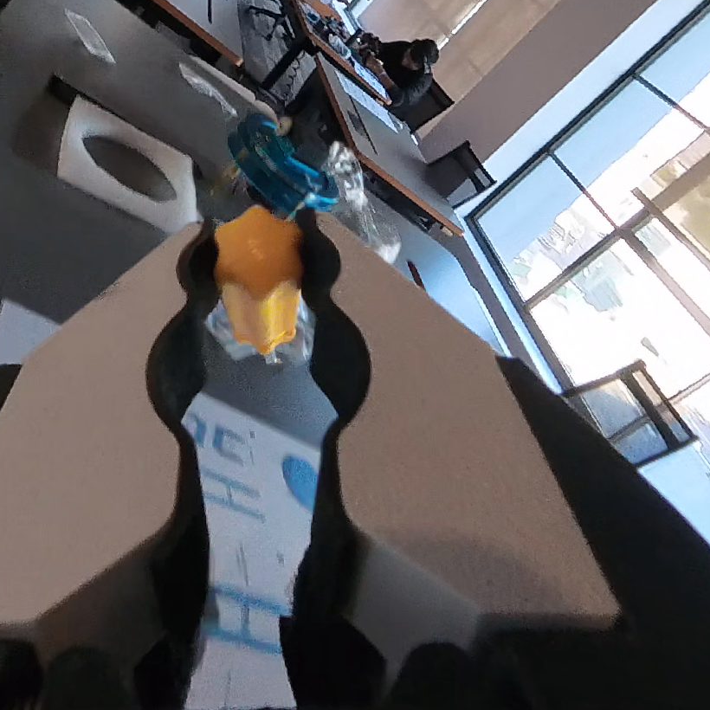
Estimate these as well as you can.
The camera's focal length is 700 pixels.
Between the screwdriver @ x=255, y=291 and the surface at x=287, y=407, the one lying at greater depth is the surface at x=287, y=407.
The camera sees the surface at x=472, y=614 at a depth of 2.7 inches.
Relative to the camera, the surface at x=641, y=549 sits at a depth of 3.0 inches.
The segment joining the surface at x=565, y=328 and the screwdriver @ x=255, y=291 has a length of 195.7 inches.
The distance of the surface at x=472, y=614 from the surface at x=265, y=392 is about 17.6 inches.
